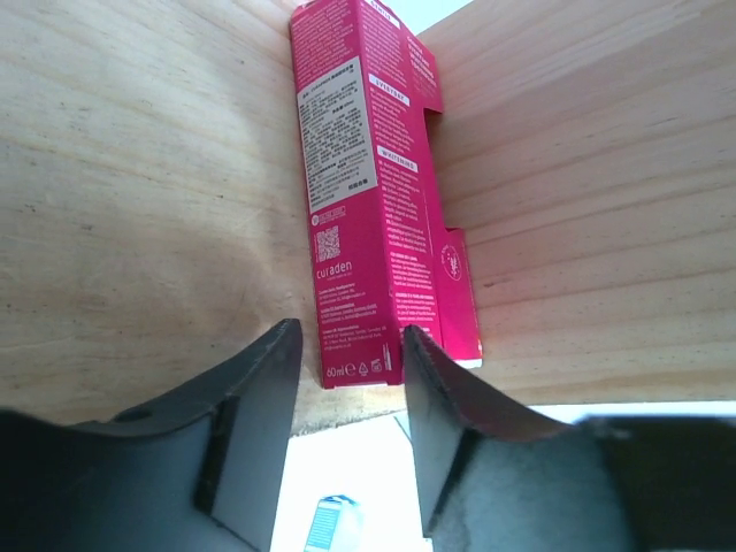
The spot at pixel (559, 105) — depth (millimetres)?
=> 195 mm.
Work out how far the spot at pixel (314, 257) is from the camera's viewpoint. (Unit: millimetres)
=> 178 mm.
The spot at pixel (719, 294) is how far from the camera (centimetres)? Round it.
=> 15 cm.
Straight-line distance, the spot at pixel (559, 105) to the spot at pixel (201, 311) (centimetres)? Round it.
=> 17 cm.
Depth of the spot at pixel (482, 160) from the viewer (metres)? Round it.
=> 0.22 m.
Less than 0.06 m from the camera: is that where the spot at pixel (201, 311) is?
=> No.
